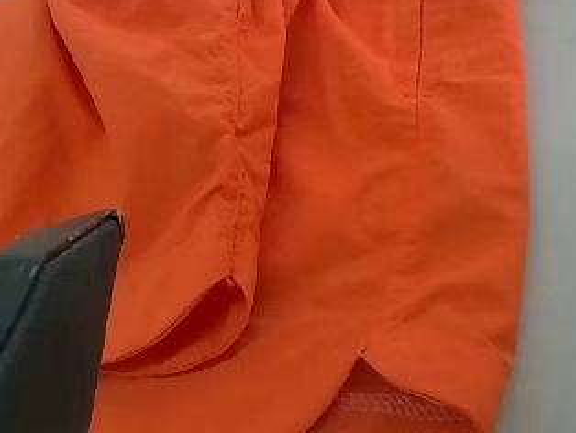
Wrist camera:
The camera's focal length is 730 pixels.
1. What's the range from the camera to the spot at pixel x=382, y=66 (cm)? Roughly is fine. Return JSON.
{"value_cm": 29}
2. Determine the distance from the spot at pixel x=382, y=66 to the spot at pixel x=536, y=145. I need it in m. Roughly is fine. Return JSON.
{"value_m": 0.07}
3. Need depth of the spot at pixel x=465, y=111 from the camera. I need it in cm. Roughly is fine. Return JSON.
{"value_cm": 26}
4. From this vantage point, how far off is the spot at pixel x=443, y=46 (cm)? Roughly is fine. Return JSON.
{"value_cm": 29}
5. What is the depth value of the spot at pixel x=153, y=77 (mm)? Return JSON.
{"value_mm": 290}
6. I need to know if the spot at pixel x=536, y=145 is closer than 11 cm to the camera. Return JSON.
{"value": false}
